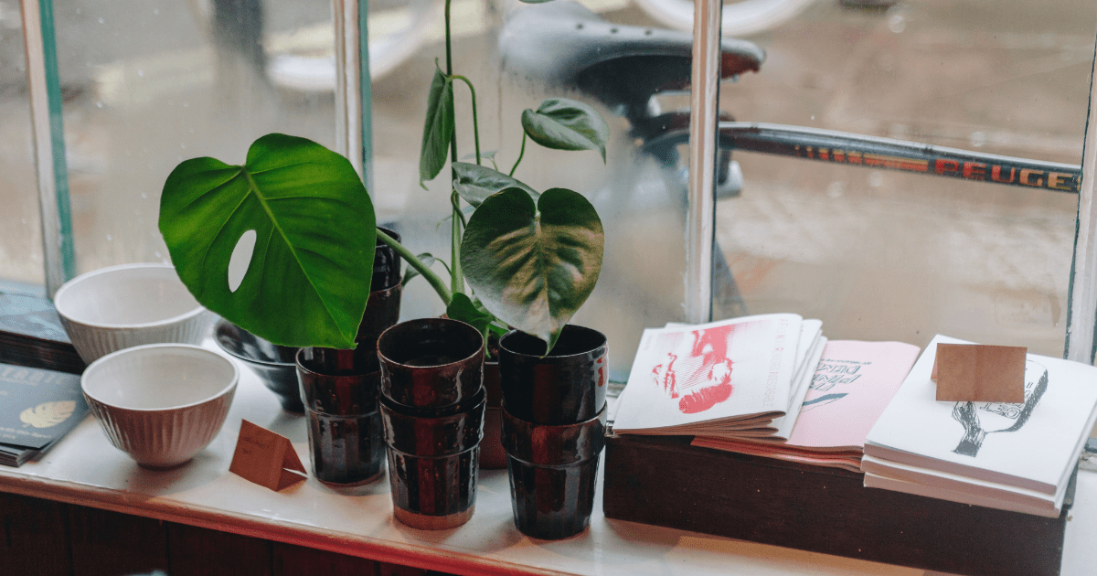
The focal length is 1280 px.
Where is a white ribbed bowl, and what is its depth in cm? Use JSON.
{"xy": [160, 400], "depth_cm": 106.6}
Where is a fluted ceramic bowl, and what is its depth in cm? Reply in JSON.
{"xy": [128, 309], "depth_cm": 118.2}
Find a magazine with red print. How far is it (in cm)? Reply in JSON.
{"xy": [712, 375], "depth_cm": 97.3}
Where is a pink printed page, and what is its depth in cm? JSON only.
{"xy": [850, 391], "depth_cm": 95.9}
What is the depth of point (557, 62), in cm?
109.9
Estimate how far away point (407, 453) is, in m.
0.908
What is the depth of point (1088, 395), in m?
0.918
